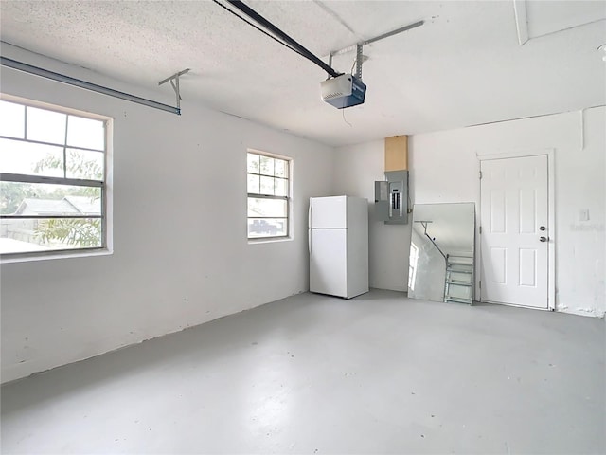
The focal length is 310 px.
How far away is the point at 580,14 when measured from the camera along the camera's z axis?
211cm

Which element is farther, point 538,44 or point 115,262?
point 115,262

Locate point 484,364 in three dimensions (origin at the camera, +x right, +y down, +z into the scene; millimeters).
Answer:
(1554, 1173, 2695)

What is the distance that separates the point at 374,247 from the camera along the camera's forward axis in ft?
18.8

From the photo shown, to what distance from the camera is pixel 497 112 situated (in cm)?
417

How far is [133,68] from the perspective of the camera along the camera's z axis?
2.87 m

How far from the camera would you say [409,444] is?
1.75 meters

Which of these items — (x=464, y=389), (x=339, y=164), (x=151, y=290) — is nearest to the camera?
(x=464, y=389)

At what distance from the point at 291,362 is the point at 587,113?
15.6ft

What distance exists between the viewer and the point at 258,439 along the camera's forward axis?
71.0 inches

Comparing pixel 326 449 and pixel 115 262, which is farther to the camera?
pixel 115 262

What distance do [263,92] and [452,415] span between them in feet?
10.9

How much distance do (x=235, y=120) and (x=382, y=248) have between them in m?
3.28

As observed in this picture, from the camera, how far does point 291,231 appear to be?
17.1 ft

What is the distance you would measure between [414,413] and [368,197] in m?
4.17

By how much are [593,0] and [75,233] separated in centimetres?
430

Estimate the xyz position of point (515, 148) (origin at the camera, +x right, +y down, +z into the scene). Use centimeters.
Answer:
(303, -113, 448)

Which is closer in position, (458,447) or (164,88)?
(458,447)

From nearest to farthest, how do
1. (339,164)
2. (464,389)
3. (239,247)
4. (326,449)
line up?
(326,449) → (464,389) → (239,247) → (339,164)

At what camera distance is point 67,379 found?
250 centimetres

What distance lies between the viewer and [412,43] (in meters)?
2.46

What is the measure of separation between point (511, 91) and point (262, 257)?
12.1ft

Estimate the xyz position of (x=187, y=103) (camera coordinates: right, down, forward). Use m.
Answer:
(-1.35, -1.44, 3.67)
